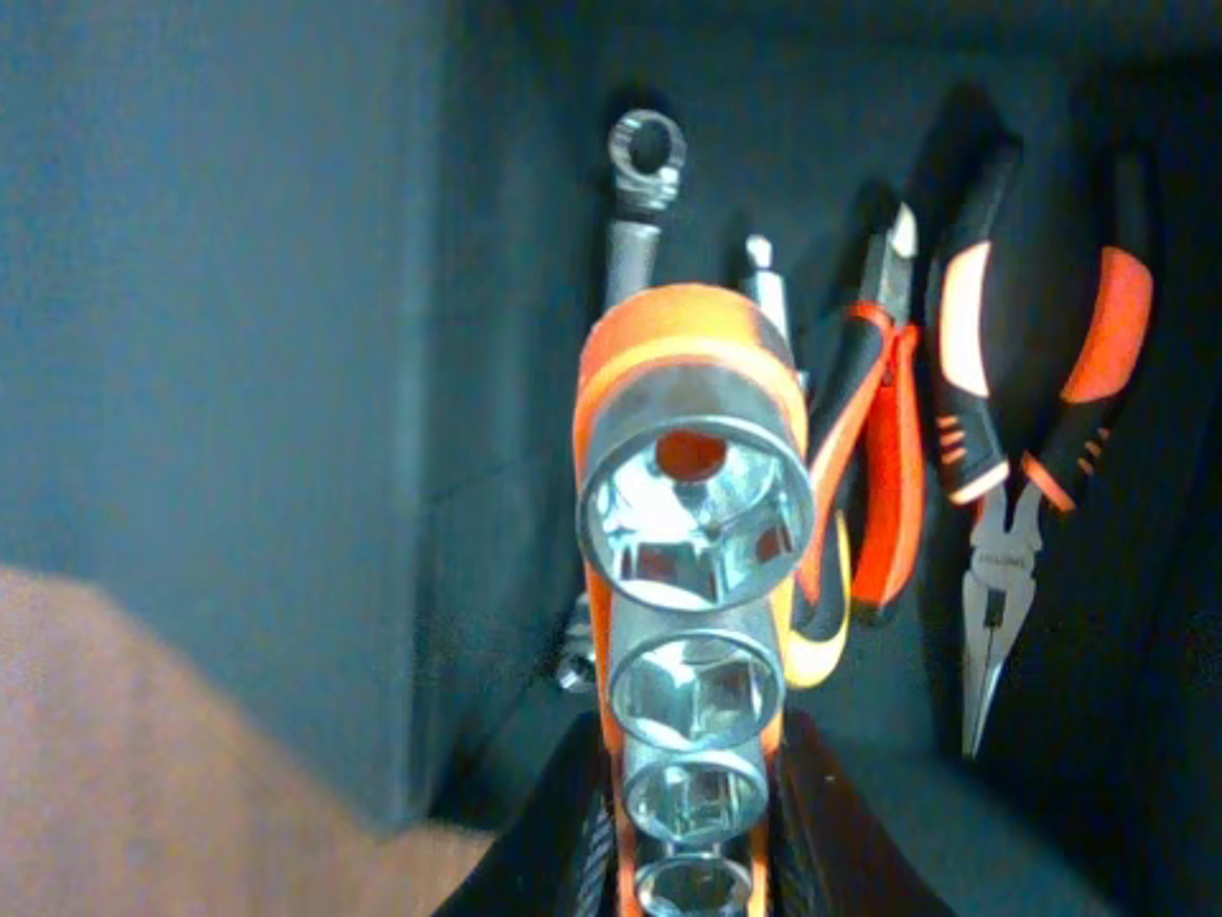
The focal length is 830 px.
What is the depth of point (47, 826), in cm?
32.7
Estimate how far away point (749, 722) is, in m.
0.08
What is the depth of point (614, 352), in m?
0.07
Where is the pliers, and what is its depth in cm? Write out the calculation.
Location: (864, 406)
Edges: (851, 612), (892, 222)
Apparent size = √((892 − 851)² + (612 − 222)²) = 392 px
Physical size ≈ 10.6 cm
Distance from the camera = focal length × physical size ÷ apparent size = 830 × 10.6 ÷ 392 = 22.4 cm
